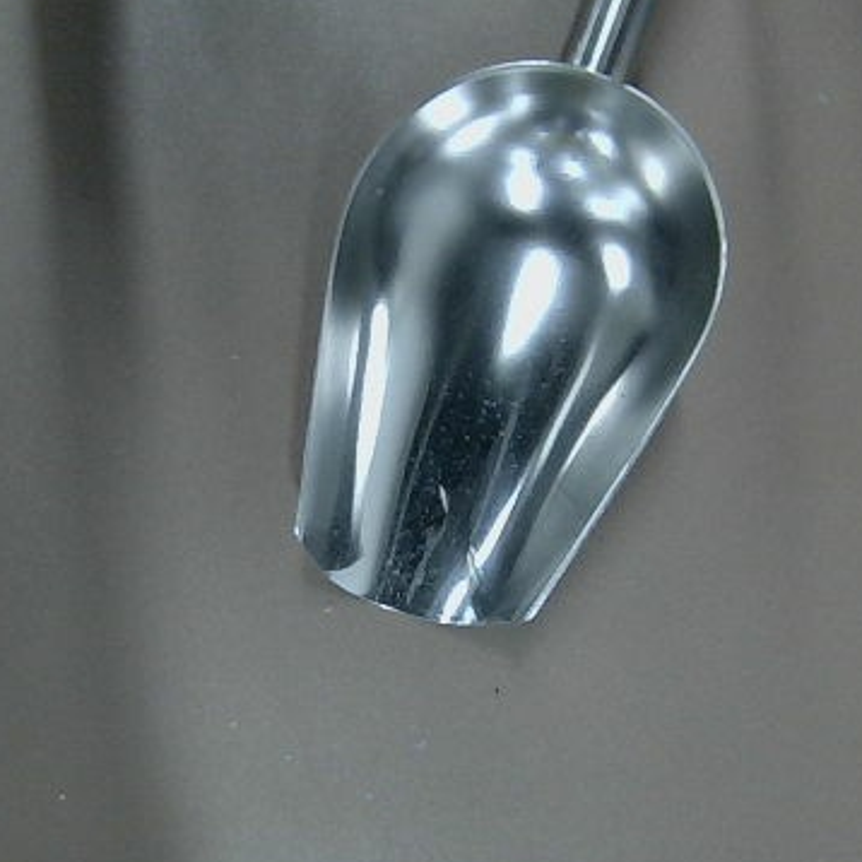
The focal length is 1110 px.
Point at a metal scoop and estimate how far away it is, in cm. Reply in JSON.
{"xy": [528, 275], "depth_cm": 29.3}
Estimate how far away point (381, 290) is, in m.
0.292
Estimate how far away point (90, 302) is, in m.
0.317
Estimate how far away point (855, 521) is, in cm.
32.6
